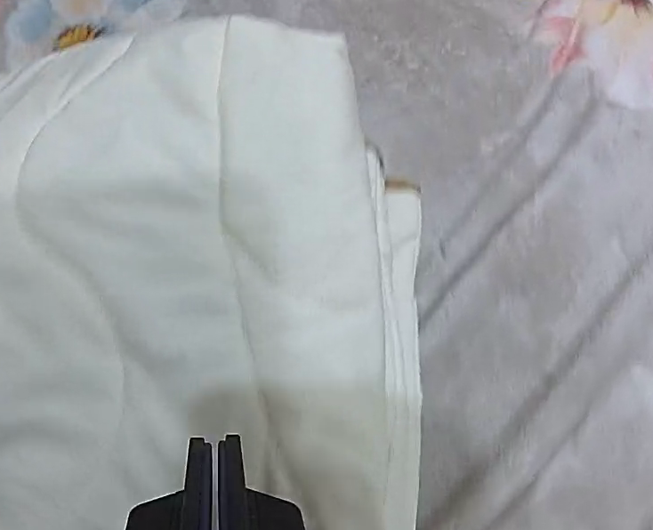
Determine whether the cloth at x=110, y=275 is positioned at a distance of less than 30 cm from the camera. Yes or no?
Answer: yes
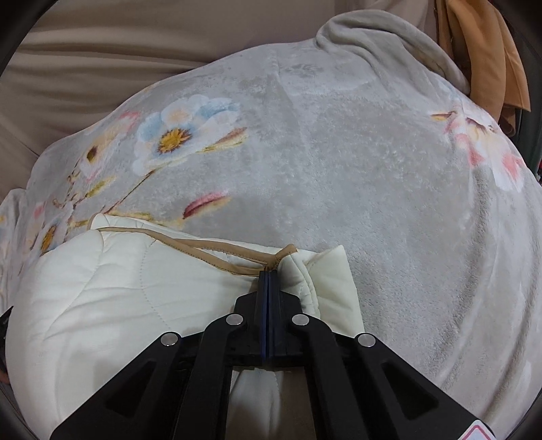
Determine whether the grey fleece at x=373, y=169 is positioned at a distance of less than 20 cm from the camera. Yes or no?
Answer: yes
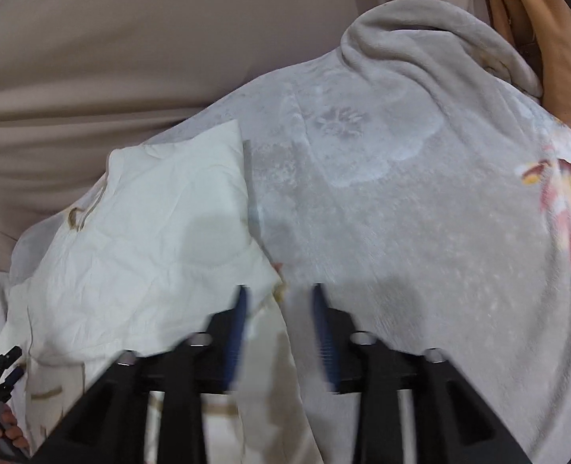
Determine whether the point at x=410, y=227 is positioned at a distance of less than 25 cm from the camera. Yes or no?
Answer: yes
